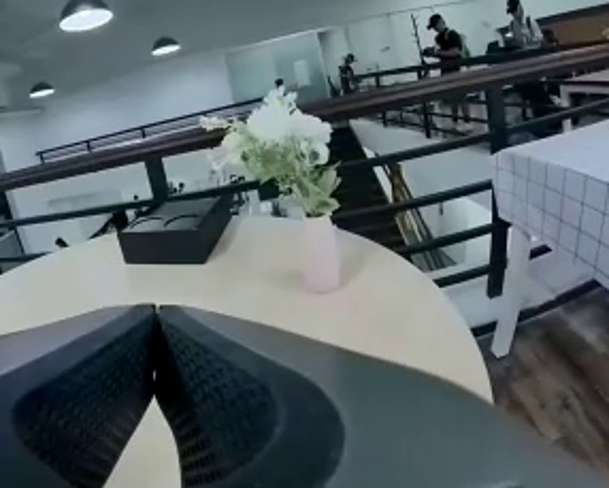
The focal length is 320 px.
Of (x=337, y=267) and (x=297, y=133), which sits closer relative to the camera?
(x=297, y=133)

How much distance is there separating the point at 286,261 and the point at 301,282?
0.255 feet

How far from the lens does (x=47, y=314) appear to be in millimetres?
487

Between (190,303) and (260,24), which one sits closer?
(190,303)

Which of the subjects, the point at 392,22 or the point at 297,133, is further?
the point at 392,22

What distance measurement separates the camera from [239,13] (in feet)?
14.692

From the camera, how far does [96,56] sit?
4.062m

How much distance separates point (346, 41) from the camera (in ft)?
17.552

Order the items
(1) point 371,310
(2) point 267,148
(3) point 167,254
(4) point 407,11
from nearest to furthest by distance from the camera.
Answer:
(2) point 267,148 → (1) point 371,310 → (3) point 167,254 → (4) point 407,11

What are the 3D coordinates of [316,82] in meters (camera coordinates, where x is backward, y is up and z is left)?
(-5.590, 2.867, -0.369)

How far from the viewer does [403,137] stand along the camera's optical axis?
184.64 inches

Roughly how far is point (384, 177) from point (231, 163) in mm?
5637

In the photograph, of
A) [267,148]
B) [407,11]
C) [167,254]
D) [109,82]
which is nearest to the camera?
[267,148]

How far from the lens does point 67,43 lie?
3.759 metres

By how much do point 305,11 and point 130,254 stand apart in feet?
18.855

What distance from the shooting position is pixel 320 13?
16.060 feet

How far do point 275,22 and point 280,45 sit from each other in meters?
0.465

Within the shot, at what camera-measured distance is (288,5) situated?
466.6 centimetres

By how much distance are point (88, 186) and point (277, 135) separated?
19.410 ft

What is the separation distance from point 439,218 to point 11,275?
4093mm

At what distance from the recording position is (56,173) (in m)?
0.916

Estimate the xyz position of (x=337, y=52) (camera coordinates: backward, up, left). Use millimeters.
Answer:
(-5411, 3340, -813)

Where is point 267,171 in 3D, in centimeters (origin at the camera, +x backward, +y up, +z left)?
(-49.3, 10.9, 5.3)
